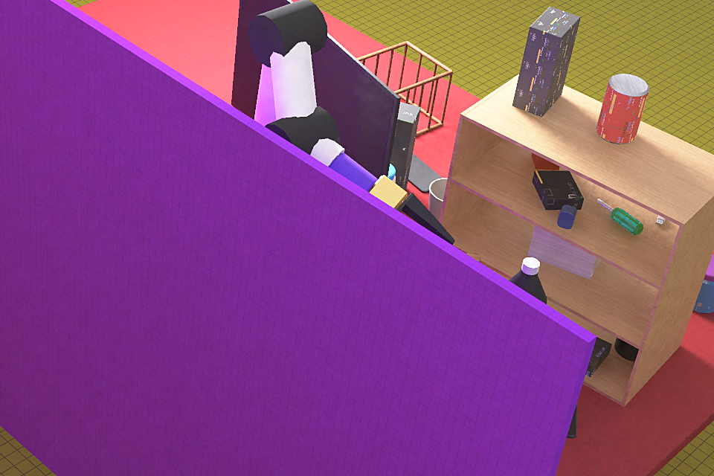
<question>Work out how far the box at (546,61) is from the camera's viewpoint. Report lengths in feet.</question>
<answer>8.4 feet</answer>
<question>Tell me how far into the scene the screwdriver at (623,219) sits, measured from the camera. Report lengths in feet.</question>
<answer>8.6 feet</answer>
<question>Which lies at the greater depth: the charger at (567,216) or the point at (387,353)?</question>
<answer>the charger at (567,216)</answer>
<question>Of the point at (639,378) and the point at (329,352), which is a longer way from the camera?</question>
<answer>the point at (639,378)</answer>
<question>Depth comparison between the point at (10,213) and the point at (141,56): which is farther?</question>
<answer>the point at (10,213)</answer>
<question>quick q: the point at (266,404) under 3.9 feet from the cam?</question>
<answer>no</answer>
